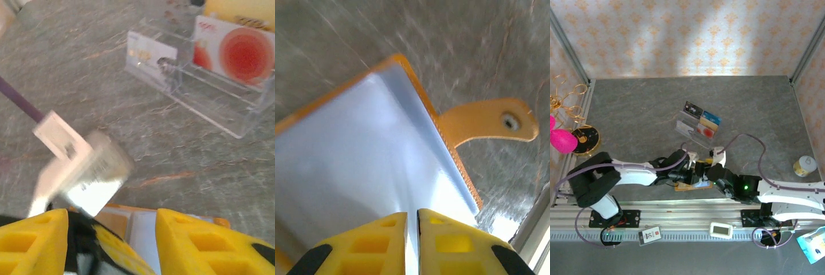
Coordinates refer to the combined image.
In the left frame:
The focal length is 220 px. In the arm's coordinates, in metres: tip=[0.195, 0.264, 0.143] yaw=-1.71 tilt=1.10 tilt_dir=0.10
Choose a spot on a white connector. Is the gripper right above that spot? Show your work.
White connector: at (98, 163)
Spot straight below the gripper: (177, 254)
Offset right in the image: about -0.012 m
Offset up in the image: about 0.033 m
Image right, in the arm's axes = (cos(yaw), sin(yaw)) = (cos(-1.71), sin(-1.71)) = (-0.139, -0.990)
Image up, in the arm's axes = (-sin(yaw), cos(yaw)) = (0.990, -0.139)
Move = offset right * image right + offset up * image up = -0.012 * (-0.139, -0.990) + 0.033 * (0.990, -0.139) = (0.034, 0.007) m
Goal = tip + move = (0.195, 0.264) + (0.034, 0.007) = (0.229, 0.271) m
Length of the move = sqrt(0.034^2 + 0.007^2) = 0.035 m
Lined up (within 0.02 m)? 0.035 >= 0.02, so no
